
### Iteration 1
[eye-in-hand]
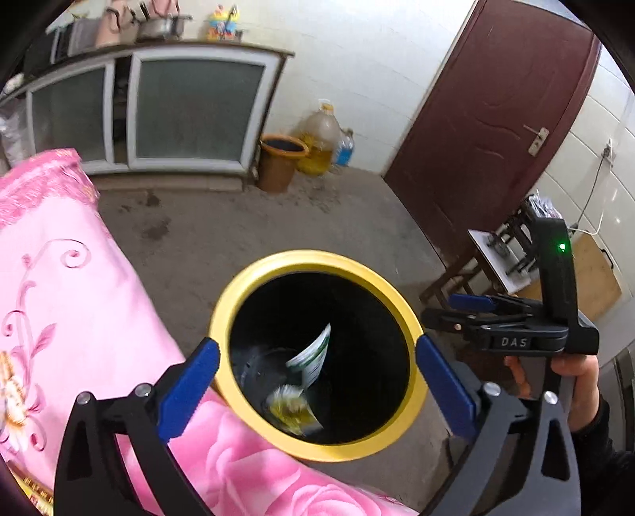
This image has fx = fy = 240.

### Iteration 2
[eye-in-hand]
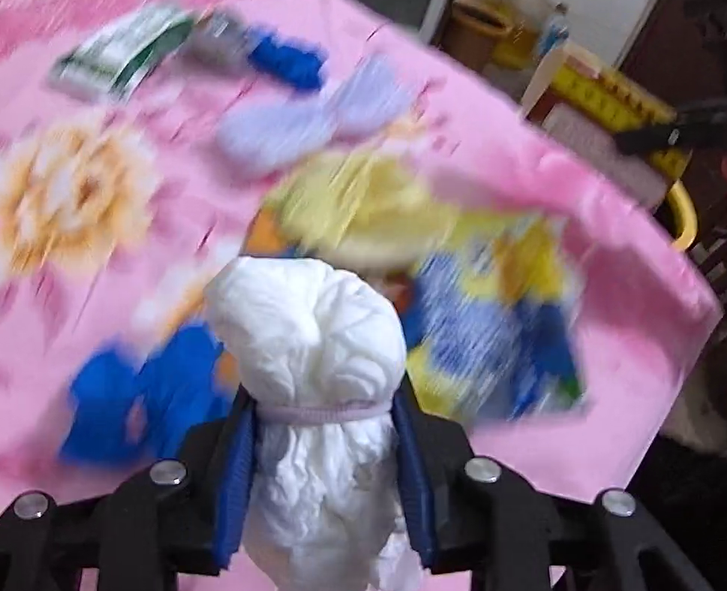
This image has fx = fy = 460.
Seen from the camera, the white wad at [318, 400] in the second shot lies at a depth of 9.6cm.
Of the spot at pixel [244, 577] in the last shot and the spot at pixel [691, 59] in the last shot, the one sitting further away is the spot at pixel [691, 59] in the last shot.
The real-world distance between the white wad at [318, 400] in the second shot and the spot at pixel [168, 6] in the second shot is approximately 41.4cm.
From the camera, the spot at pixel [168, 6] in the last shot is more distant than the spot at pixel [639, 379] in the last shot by 6.3cm.
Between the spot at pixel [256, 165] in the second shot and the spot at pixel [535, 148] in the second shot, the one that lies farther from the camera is the spot at pixel [535, 148] in the second shot.
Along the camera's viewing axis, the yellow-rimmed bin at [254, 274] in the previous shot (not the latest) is 29.2cm out.
